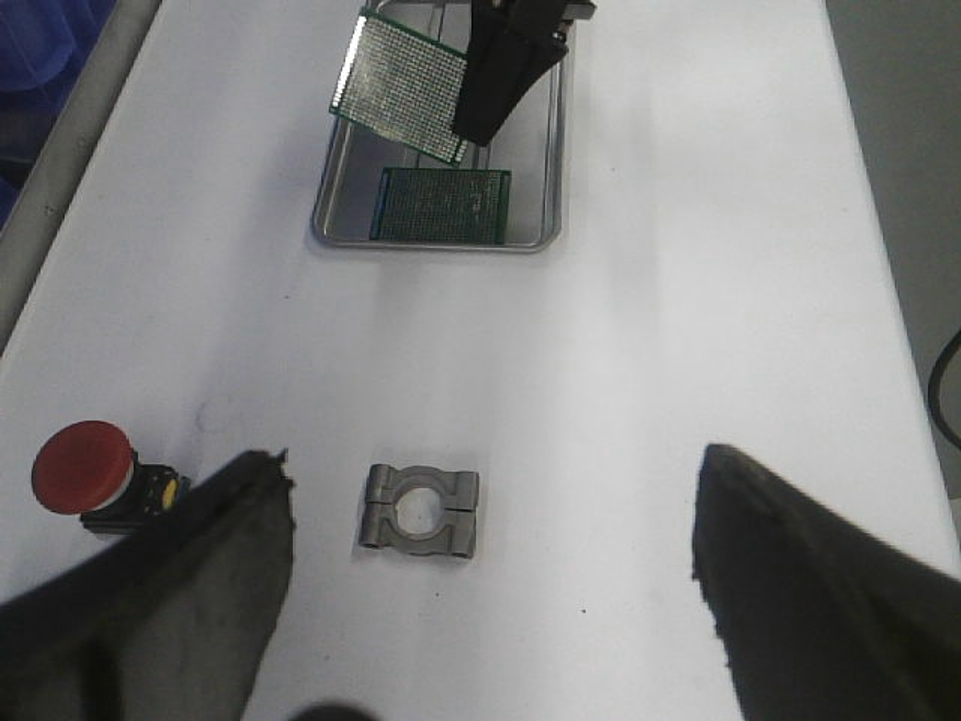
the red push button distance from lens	0.28 m
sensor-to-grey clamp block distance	0.34 m
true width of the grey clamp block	0.05 m
